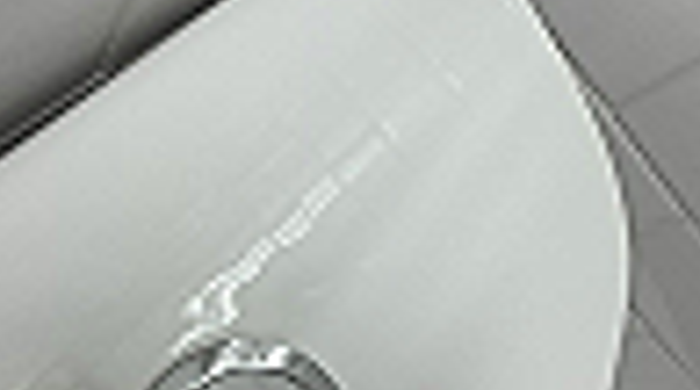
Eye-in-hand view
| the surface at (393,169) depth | 22.3 cm |
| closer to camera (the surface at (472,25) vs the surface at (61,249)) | the surface at (61,249) |
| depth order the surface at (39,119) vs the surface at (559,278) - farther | the surface at (559,278) |
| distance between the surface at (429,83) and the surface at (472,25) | 4.4 cm |
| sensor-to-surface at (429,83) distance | 24.9 cm |
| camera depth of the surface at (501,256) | 23.1 cm |
